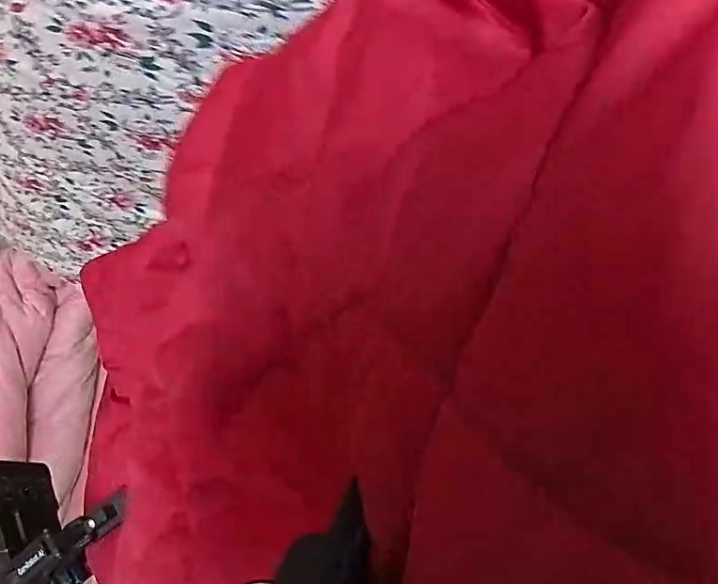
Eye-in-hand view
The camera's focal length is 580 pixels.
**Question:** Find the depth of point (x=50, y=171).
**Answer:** The camera is 52.8 centimeters from point (x=50, y=171).

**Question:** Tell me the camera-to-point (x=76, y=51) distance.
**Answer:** The camera is 36.1 centimeters from point (x=76, y=51).

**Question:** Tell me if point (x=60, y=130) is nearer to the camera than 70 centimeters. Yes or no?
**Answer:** yes

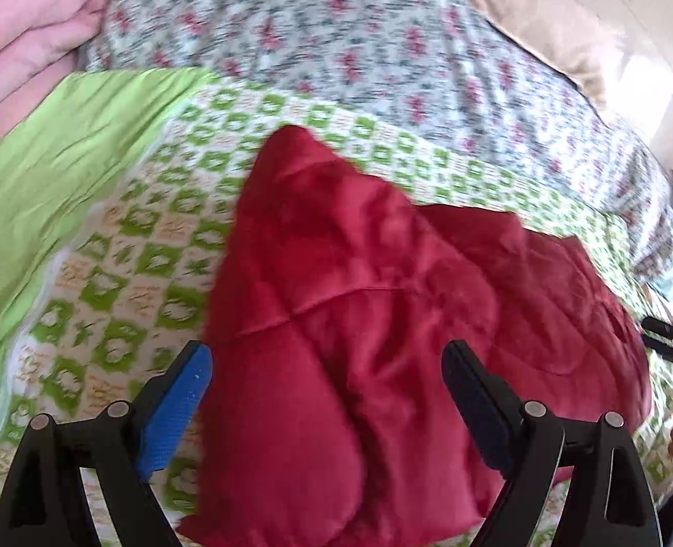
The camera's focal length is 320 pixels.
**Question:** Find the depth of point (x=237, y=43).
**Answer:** The camera is 40.5 centimeters from point (x=237, y=43).

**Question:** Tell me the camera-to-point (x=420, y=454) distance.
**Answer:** The camera is 14.2 centimeters from point (x=420, y=454).

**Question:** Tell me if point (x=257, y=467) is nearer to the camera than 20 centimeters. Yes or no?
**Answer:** yes

